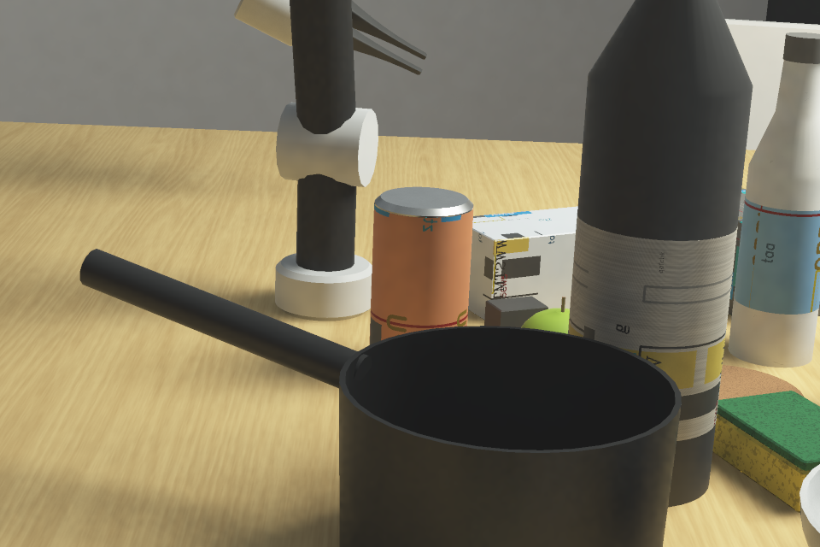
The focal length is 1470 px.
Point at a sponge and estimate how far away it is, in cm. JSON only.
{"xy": [770, 440], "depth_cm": 83.5}
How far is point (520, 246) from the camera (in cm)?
109.8
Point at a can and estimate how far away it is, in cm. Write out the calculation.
Location: (419, 261)
Endpoints: (372, 265), (470, 268)
Apparent size = √((470 − 372)² + (268 − 265)²) = 98 px
True size ≈ 6.4 cm
Distance from the camera = focal length × true size / apparent size = 1470 × 6.4 / 98 = 96.0 cm
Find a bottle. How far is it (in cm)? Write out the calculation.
Location: (782, 223)
Endpoints: (769, 365), (805, 32)
Apparent size = √((805 − 769)² + (365 − 32)²) = 335 px
True size ≈ 23.4 cm
Distance from the camera = focal length × true size / apparent size = 1470 × 23.4 / 335 = 102.7 cm
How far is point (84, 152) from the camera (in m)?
1.60
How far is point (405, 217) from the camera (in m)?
0.94
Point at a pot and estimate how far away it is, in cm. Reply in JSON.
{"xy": [466, 407], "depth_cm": 82.0}
